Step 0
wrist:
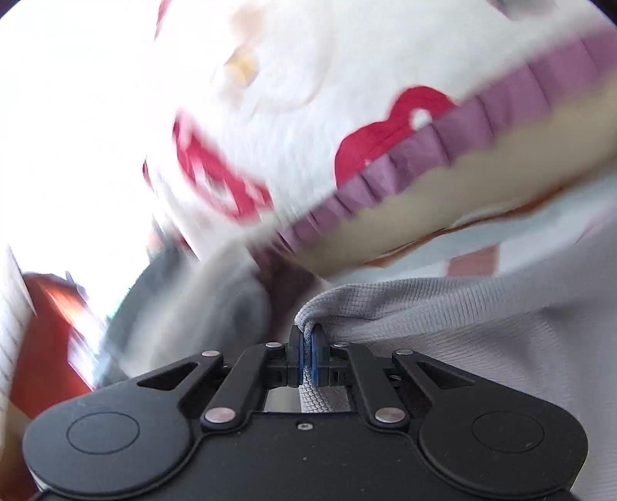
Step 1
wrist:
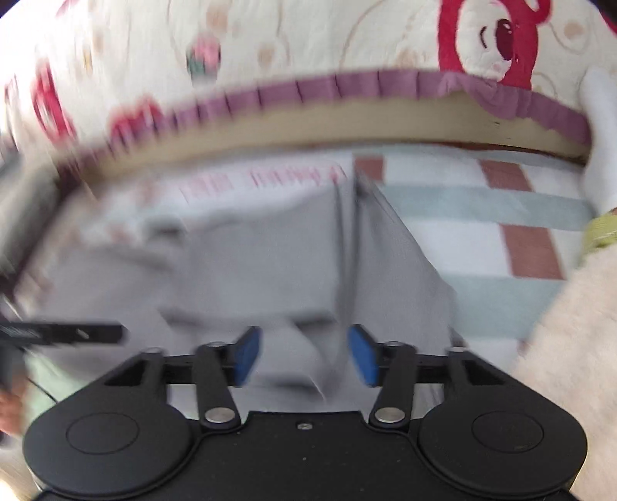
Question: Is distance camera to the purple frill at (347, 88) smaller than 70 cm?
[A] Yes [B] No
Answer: A

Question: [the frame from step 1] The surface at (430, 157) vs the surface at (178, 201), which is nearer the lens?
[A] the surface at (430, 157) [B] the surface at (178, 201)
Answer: A

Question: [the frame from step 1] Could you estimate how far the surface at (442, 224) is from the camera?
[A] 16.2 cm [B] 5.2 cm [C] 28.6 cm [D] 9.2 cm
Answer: C

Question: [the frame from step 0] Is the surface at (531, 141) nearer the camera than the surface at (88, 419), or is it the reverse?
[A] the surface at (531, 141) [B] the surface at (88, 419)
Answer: B

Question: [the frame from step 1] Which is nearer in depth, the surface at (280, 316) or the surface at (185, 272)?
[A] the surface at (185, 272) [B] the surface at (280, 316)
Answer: B

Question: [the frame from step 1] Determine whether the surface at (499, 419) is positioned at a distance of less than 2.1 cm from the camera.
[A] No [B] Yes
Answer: A

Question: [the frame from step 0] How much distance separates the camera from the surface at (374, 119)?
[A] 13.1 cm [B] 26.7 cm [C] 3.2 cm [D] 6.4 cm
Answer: B

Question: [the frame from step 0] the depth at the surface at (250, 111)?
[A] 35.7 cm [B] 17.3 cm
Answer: A

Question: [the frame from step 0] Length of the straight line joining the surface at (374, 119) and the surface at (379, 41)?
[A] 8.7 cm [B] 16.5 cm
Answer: A

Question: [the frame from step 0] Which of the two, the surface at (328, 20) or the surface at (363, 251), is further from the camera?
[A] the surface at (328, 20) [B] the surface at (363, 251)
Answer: B

